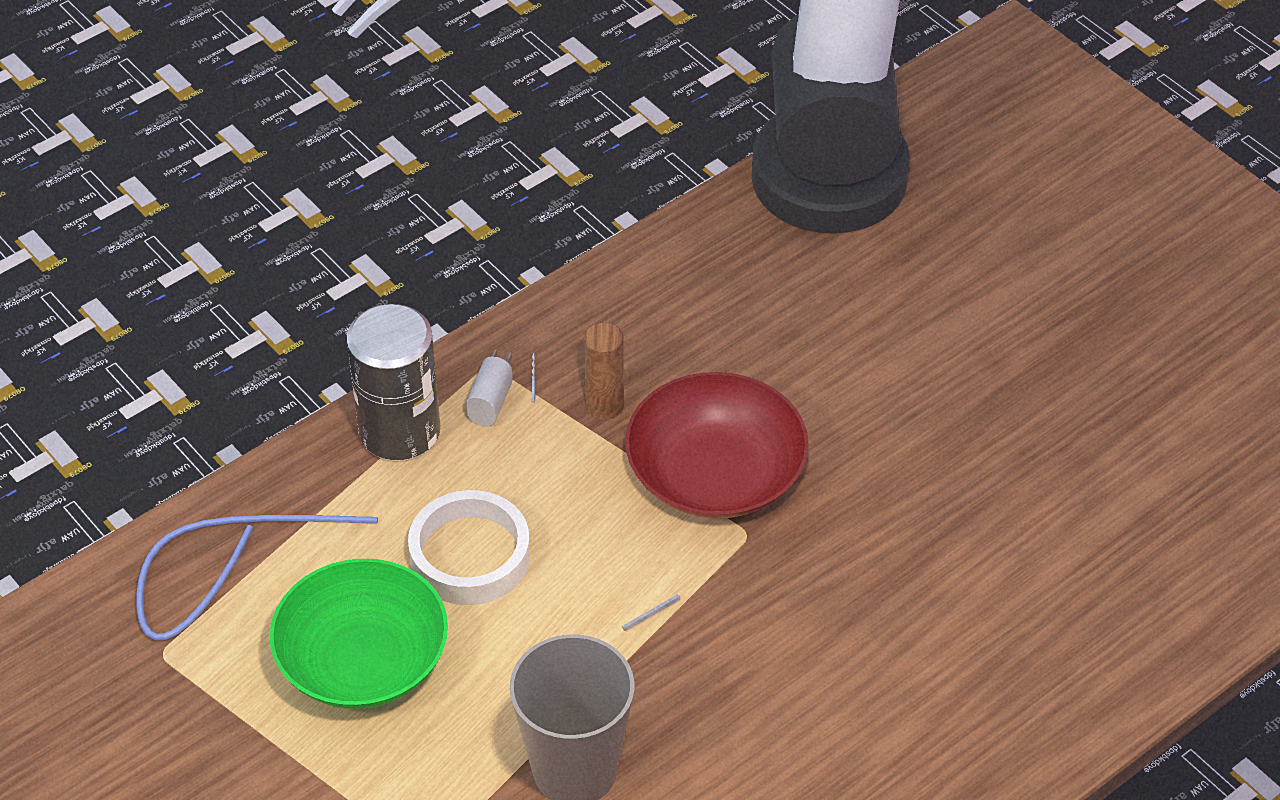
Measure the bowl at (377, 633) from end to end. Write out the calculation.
Actual size ~ 13.2 cm
Edge pixels: (269, 633), (446, 633)
Apparent size = 446 - 269 = 177 px
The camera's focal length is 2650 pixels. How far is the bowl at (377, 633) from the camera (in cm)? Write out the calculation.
Distance = focal length * actual size / apparent size = 2650 * 13.2 / 177 = 197.6 cm
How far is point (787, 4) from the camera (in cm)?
365.5
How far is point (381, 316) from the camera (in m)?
2.062
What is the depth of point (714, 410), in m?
2.143
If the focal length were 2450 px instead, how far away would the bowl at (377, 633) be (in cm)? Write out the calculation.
Distance = focal length * actual size / apparent size = 2450 * 13.2 / 177 = 182.7 cm
